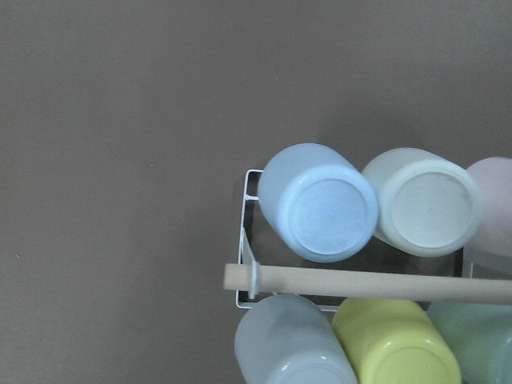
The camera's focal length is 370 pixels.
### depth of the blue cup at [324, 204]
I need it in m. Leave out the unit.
0.24

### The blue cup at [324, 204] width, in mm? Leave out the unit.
65

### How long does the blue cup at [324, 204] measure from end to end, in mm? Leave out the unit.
92

